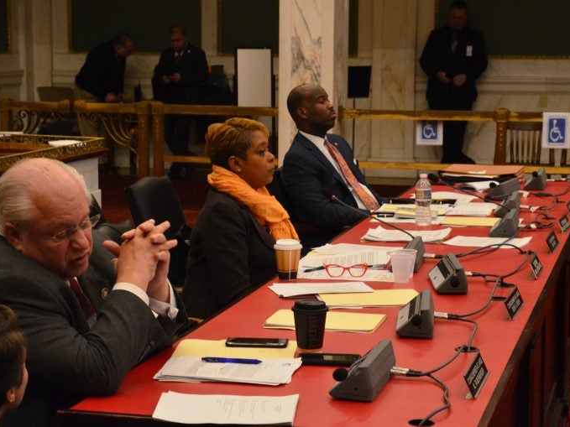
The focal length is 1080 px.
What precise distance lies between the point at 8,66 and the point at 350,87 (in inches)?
193

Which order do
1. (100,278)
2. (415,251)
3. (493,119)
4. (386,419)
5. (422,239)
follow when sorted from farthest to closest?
(493,119)
(422,239)
(415,251)
(100,278)
(386,419)

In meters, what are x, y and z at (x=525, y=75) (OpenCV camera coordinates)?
(2.67, -1.54, 12.02)

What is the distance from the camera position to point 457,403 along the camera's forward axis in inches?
97.1

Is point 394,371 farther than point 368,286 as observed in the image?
No

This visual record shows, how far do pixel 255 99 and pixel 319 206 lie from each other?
600 centimetres

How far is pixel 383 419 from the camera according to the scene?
7.74ft

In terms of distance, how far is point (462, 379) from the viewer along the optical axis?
104 inches

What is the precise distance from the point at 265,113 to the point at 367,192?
150 inches

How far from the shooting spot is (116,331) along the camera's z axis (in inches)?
104

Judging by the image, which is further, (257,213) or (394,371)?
(257,213)

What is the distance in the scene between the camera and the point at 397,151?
1245 cm

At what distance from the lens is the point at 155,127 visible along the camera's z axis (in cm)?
1055

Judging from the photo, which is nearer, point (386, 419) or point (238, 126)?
point (386, 419)

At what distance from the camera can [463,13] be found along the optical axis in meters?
11.6

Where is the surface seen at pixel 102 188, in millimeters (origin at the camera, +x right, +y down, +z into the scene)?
(-1955, -270, 11575)

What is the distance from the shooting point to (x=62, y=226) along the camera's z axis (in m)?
2.70

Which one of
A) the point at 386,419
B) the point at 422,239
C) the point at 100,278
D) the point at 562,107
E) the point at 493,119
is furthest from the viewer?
the point at 562,107

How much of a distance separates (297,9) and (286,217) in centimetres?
494

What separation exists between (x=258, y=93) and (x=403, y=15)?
200cm

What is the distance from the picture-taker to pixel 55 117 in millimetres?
11189

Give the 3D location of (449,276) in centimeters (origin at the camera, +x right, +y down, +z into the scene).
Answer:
(54, 21, 355)

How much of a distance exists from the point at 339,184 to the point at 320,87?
1.90 ft
